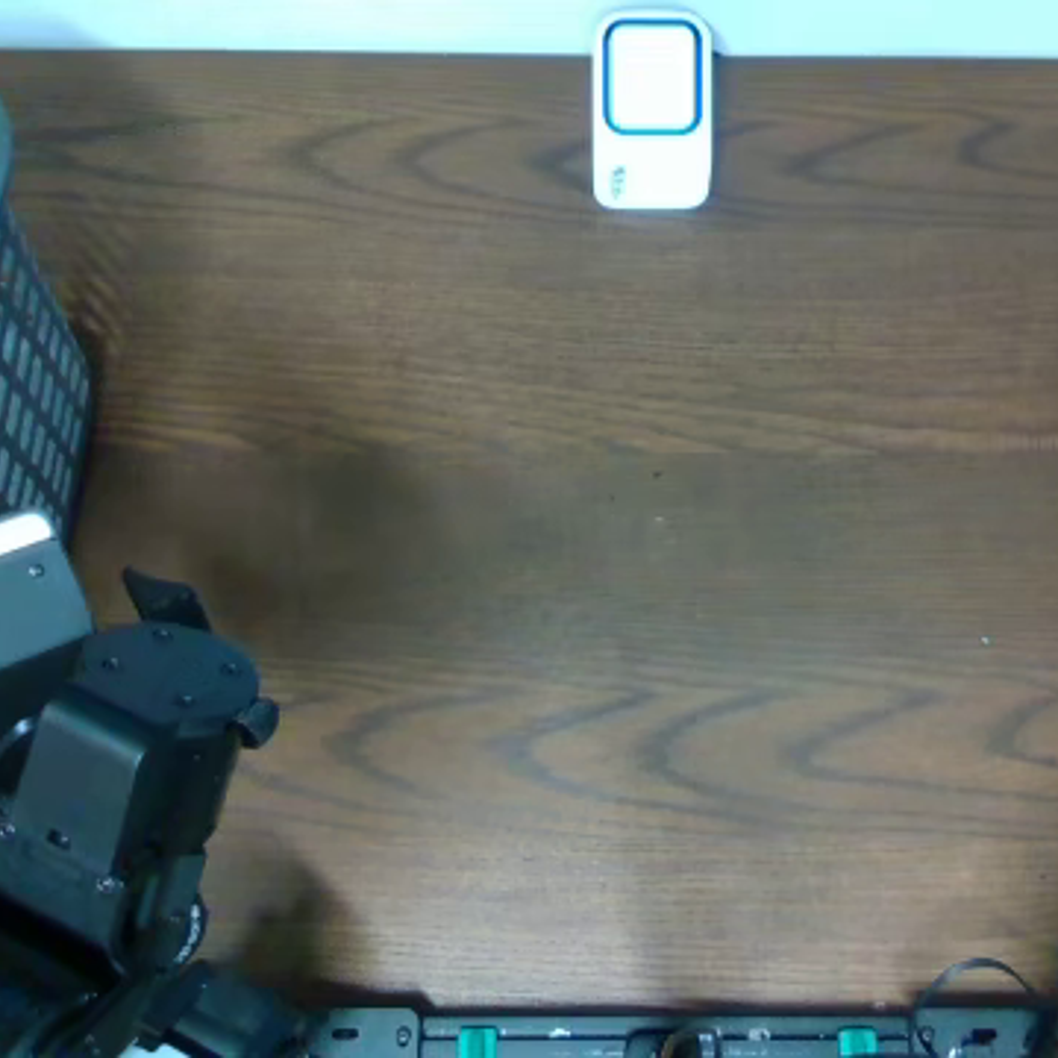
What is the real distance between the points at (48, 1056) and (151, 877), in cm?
6.3
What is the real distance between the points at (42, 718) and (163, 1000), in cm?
34.1
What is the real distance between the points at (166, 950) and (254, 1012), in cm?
25.6
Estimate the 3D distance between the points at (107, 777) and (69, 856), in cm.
3.5
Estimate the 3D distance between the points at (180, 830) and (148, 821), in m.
0.01
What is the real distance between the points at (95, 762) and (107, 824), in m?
0.02
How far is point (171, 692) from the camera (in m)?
0.43
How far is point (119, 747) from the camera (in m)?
0.40
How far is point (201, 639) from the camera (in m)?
0.46
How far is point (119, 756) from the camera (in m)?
0.40
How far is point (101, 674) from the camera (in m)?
0.42
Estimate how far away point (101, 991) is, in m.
0.42
